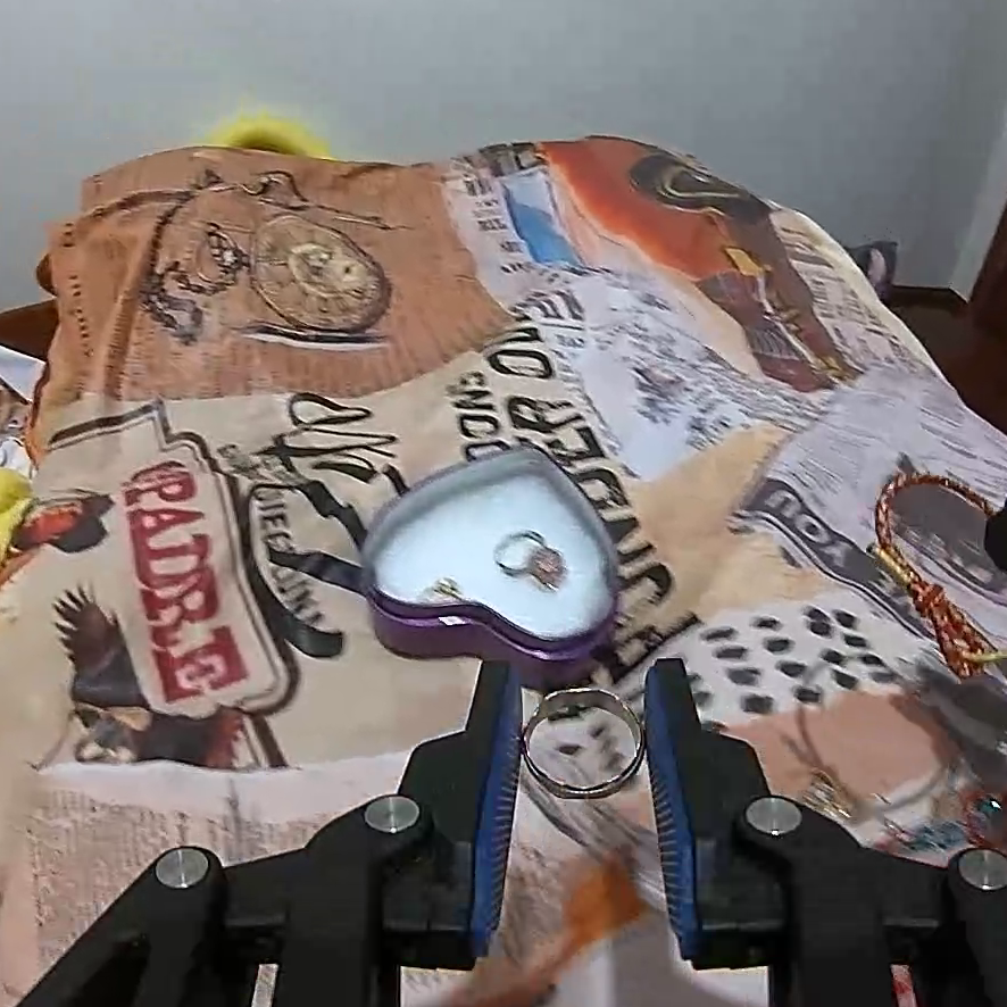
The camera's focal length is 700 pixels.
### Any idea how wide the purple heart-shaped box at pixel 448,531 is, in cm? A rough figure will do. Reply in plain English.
From the image, the width of the purple heart-shaped box at pixel 448,531 is estimated at 10 cm.

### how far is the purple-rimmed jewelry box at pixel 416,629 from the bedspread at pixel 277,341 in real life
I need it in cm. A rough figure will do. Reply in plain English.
Measured point to point, the bedspread at pixel 277,341 and the purple-rimmed jewelry box at pixel 416,629 are 32 cm apart.

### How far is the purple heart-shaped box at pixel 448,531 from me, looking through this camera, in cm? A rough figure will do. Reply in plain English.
From where the picture was taken, the purple heart-shaped box at pixel 448,531 is about 28 cm away.

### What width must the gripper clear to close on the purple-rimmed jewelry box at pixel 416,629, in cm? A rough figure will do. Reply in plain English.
The real width of the purple-rimmed jewelry box at pixel 416,629 is roughly 10 cm.

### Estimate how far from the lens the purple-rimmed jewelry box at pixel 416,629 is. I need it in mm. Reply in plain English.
The distance from the camera to the purple-rimmed jewelry box at pixel 416,629 is 254 mm.

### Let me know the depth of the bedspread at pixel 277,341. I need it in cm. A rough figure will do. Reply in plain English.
The bedspread at pixel 277,341 sits 47 cm from the camera.

